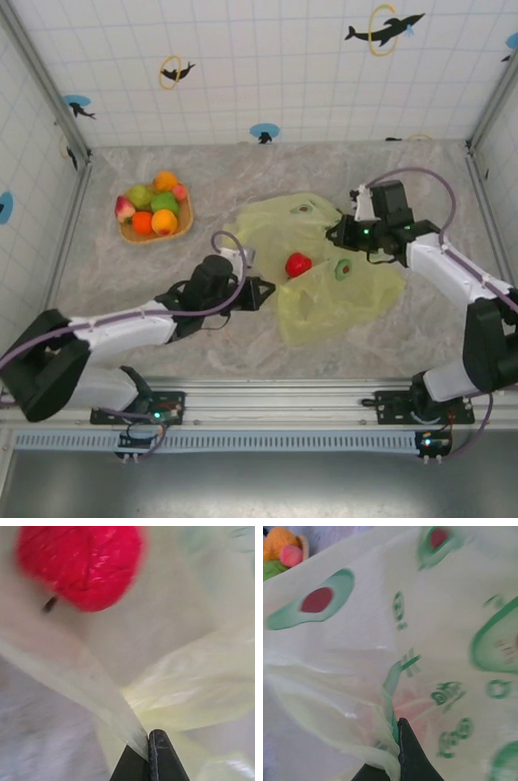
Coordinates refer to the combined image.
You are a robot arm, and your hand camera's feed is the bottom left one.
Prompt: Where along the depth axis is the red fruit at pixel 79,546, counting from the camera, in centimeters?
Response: 16.0 centimeters

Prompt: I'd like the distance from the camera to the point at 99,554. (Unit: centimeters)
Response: 16.1 centimeters

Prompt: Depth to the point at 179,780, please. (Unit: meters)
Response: 0.066 meters

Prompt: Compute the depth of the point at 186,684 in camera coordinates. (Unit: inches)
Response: 10.1 inches

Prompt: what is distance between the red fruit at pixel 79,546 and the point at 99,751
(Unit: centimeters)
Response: 12.0 centimeters

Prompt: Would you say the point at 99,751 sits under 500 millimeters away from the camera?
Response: Yes

